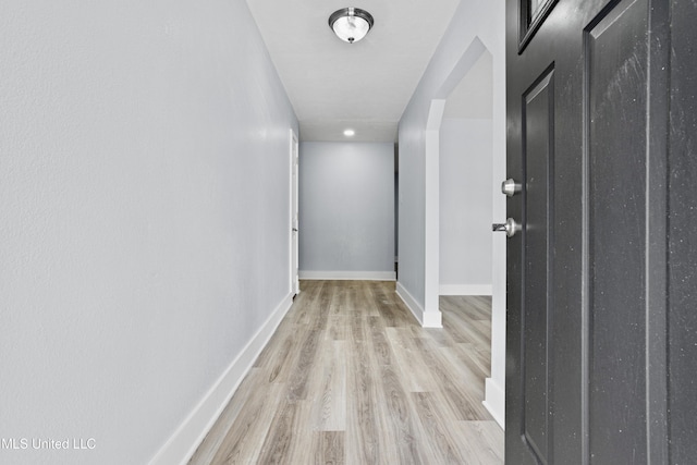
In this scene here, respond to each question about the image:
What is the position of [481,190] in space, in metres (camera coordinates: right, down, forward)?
(1.75, -0.56, 4.80)

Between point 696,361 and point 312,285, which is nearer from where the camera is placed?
point 696,361

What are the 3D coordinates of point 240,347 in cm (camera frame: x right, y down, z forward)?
(-60, 64, 202)

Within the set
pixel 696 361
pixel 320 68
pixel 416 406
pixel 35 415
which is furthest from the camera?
pixel 320 68

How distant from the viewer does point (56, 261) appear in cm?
75

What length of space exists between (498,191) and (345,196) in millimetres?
4471

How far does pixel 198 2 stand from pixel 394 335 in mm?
2436

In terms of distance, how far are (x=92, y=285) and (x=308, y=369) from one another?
1518 millimetres

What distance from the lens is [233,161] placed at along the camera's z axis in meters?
1.90

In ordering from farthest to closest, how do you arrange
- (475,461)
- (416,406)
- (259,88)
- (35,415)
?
(259,88), (416,406), (475,461), (35,415)

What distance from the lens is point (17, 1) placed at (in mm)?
681

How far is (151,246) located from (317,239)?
16.4 feet

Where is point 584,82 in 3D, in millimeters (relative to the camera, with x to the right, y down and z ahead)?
(400, -255, 621)

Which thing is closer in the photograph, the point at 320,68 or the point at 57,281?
the point at 57,281

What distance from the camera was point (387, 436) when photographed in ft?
4.80

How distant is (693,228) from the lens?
0.41 metres

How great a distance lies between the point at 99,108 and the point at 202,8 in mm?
885

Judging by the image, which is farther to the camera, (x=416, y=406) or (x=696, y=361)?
(x=416, y=406)

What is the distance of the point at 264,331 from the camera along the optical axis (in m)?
2.57

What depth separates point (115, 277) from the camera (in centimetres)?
94

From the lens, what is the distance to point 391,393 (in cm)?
184

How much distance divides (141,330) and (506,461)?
108 centimetres

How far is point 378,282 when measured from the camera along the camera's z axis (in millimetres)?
5848
